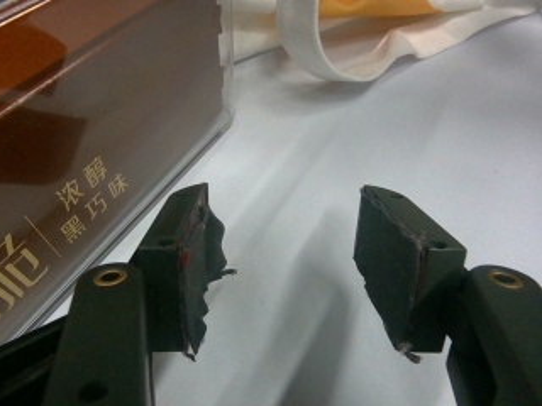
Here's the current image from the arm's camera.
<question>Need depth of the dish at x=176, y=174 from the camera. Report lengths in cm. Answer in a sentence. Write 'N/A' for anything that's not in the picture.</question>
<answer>N/A</answer>
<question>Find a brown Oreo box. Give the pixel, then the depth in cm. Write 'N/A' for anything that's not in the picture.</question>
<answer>x=17, y=159, 7.5 cm</answer>
